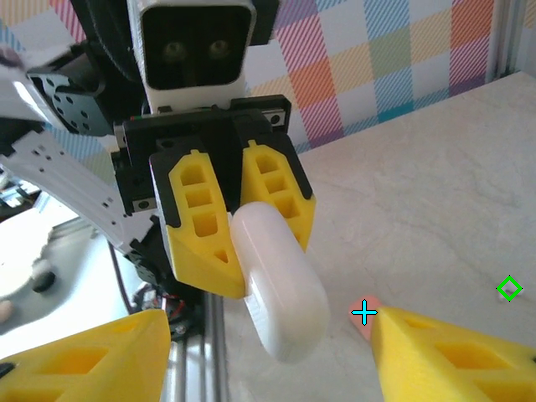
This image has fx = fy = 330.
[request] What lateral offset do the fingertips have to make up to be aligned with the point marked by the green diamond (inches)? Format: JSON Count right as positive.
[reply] {"right_in": 11.6}
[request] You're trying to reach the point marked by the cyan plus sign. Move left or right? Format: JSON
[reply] {"value": "right"}
